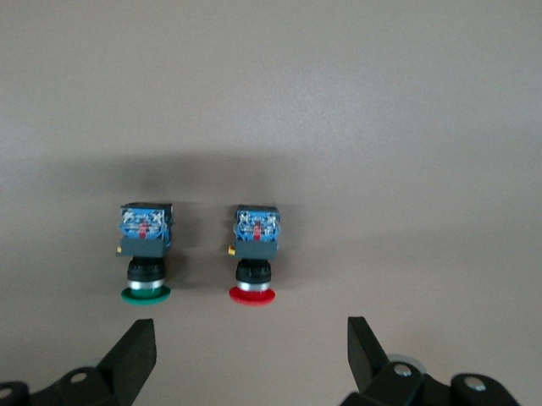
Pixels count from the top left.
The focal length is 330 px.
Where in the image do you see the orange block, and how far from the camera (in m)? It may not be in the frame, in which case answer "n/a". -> n/a
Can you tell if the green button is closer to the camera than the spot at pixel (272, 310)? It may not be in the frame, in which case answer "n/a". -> yes
